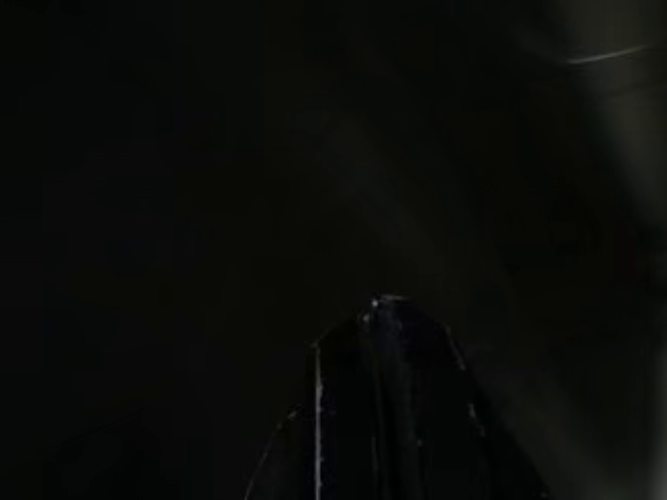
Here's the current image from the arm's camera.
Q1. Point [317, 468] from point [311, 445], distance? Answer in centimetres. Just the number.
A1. 0.4

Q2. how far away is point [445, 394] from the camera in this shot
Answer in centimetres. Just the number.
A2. 8.7

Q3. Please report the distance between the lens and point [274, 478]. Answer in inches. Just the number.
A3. 2.7

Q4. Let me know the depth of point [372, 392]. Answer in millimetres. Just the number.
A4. 81

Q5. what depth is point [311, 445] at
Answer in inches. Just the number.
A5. 2.7

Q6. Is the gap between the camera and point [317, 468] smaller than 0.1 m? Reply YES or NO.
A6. YES

